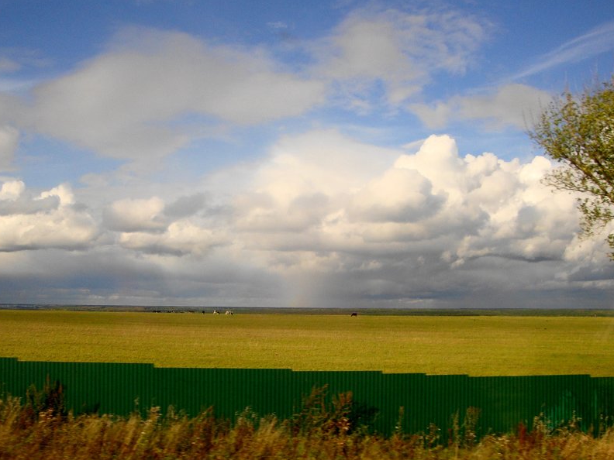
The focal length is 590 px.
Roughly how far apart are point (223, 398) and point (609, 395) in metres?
11.2

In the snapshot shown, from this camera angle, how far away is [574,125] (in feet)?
65.9

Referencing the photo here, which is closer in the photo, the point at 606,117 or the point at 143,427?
the point at 143,427

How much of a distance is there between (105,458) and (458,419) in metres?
9.89

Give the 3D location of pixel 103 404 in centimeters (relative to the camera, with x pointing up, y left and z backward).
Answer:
(-491, 571, -1595)

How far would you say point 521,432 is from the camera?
1427cm

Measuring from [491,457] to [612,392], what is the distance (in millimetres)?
7563

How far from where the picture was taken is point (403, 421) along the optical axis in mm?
15960

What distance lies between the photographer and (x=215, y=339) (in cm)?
6115

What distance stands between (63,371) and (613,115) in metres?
18.3

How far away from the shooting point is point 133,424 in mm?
11467

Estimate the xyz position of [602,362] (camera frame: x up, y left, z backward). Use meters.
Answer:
(-10.09, -22.22, -45.50)

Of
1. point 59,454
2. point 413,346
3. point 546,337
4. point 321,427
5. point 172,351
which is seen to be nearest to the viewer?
point 59,454

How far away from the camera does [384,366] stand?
36734 mm

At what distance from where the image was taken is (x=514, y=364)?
42.4 m

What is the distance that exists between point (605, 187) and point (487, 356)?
103 feet

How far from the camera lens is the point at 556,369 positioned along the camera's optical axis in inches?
1591

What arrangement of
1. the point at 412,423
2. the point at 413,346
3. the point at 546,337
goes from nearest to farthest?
the point at 412,423
the point at 413,346
the point at 546,337

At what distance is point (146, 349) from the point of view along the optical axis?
44.9 meters

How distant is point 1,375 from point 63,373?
1854mm

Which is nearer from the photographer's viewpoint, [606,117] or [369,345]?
[606,117]

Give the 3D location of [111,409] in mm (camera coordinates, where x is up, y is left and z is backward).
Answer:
(-5042, 5493, -15958)

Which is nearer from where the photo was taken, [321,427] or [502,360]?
[321,427]
